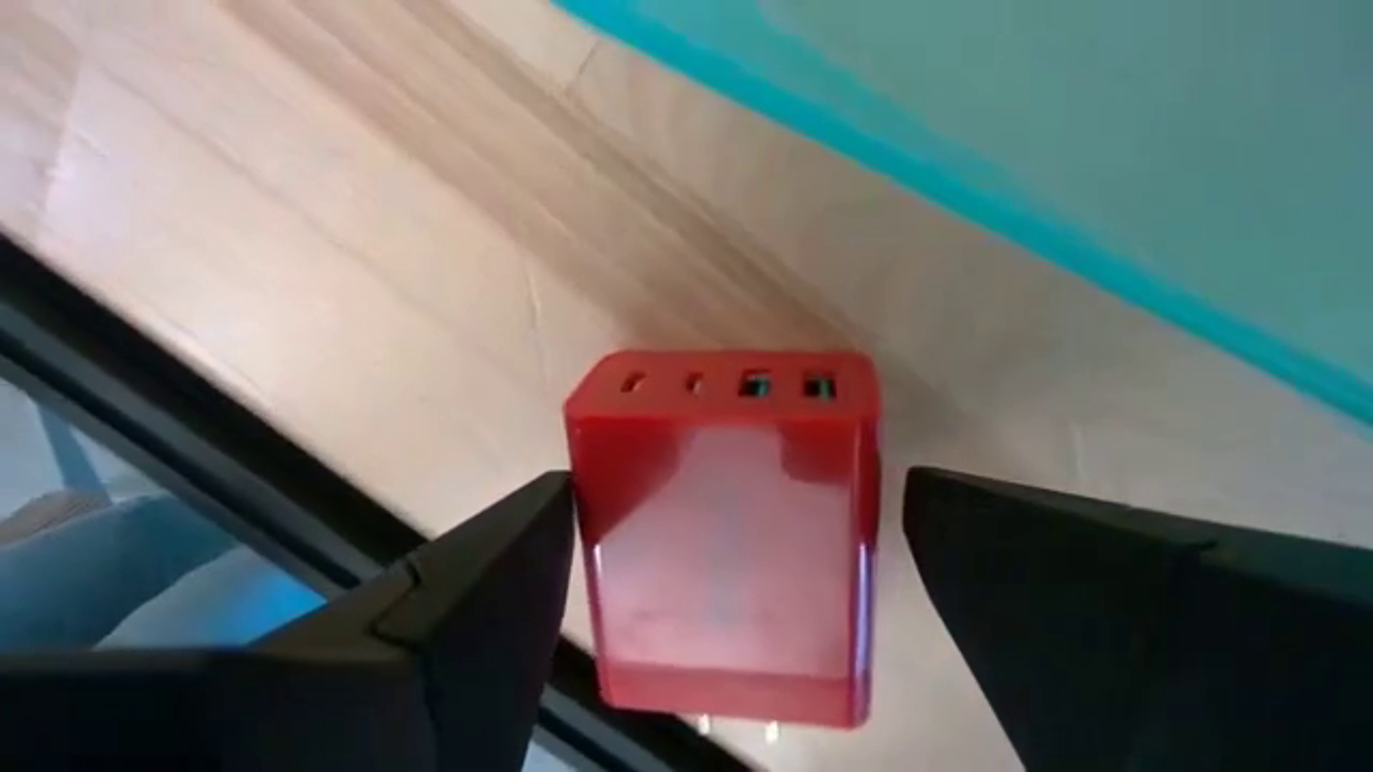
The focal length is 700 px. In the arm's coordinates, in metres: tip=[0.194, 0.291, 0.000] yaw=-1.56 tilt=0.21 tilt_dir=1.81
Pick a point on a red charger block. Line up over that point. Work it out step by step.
Red charger block: pixel (726, 526)
Going straight down, the gripper lands at: (752, 503)
Offset right in the image: about -0.003 m
Offset up in the image: about 0.002 m
Image right, in the arm's axes = (cos(yaw), sin(yaw)) = (cos(-1.56), sin(-1.56)) = (0.011, -1.000)
Image up, in the arm's axes = (-sin(yaw), cos(yaw)) = (1.000, 0.011)
Move = offset right * image right + offset up * image up = -0.003 * (0.011, -1.000) + 0.002 * (1.000, 0.011) = (0.002, 0.003) m
New position = tip + move = (0.194, 0.291) + (0.002, 0.003) = (0.196, 0.294) m
Distance to move = sqrt(0.002^2 + 0.003^2) = 0.004 m
Already lined up (within 0.02 m)? 0.004 < 0.02, so yes
